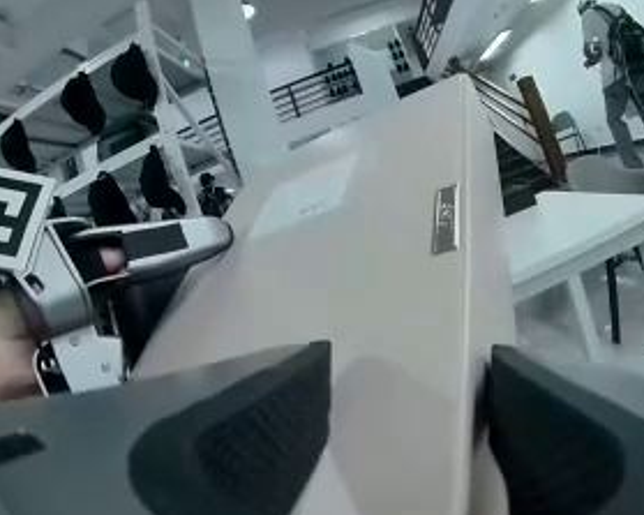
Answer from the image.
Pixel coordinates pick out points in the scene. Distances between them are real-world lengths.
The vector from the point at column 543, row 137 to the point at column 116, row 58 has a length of 3825 millimeters.
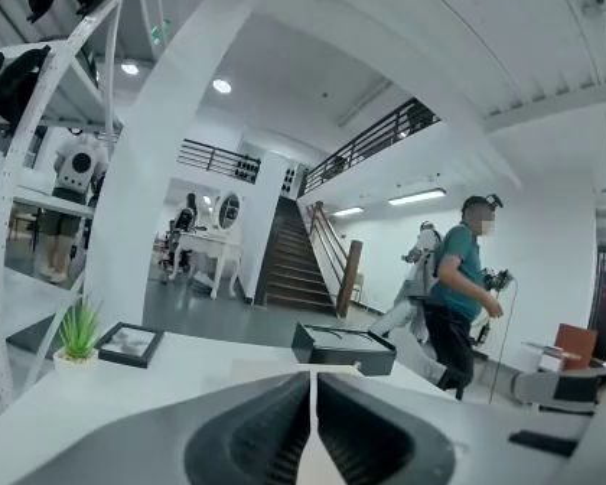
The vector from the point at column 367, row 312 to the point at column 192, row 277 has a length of 3454 millimeters.
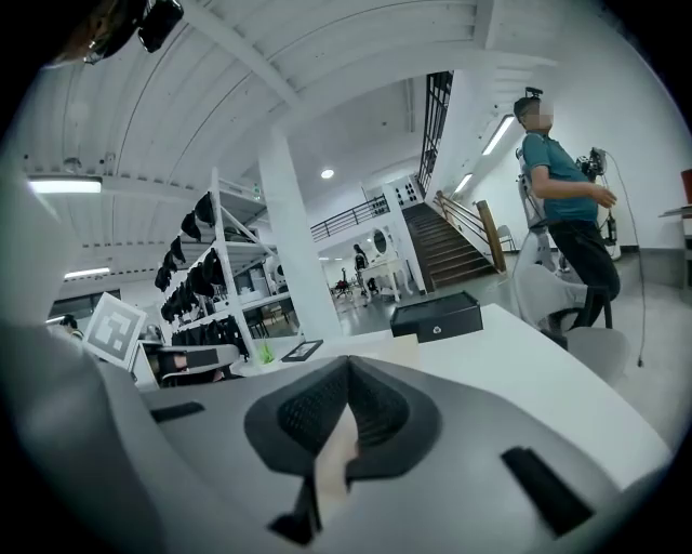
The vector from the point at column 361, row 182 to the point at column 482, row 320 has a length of 8173 millimeters.
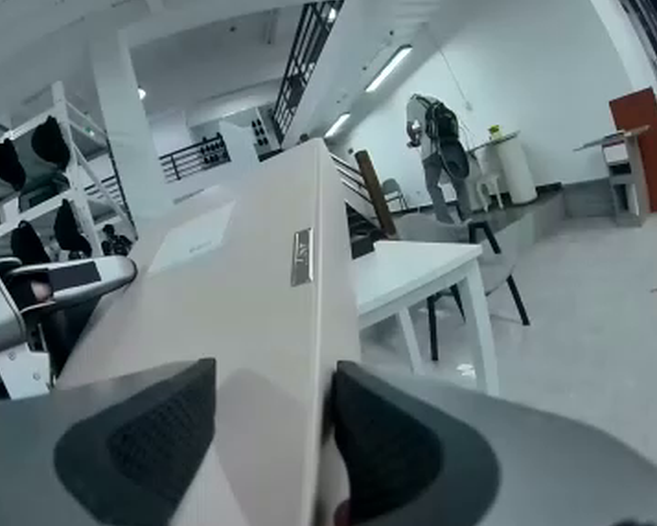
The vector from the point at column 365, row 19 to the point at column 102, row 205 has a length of 3272 millimeters.
